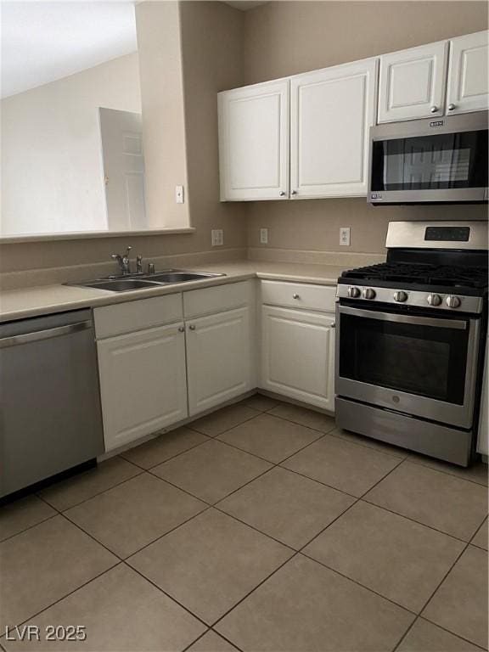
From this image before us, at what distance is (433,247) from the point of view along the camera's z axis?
2.71 metres

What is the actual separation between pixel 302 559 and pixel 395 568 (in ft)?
1.05

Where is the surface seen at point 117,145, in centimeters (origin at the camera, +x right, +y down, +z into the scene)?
(-93, -133, 372)

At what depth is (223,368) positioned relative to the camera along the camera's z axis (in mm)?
2990

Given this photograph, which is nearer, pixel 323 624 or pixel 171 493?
pixel 323 624

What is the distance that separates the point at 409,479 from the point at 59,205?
4839mm

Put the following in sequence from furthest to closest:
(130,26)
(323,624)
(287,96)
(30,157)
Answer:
(30,157) → (130,26) → (287,96) → (323,624)

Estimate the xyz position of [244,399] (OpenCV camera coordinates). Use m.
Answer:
(0.00, 0.48, 3.29)

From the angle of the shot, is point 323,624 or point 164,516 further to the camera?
point 164,516

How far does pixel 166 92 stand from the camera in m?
3.31

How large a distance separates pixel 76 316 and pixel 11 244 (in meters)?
0.70

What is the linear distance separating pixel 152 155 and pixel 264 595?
2.85 meters

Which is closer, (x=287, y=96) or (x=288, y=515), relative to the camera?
(x=288, y=515)

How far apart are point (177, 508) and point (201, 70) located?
8.83ft

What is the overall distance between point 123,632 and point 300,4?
3462 millimetres

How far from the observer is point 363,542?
1.89m

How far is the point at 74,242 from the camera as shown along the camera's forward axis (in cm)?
284

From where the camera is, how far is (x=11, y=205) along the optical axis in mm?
6594

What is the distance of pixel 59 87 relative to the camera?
214 inches

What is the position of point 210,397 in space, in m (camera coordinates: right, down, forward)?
(-0.20, 0.42, 2.94)

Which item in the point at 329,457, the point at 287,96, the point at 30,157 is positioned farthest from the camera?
the point at 30,157

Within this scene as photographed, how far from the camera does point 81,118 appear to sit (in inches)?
204

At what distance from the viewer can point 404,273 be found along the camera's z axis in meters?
2.45
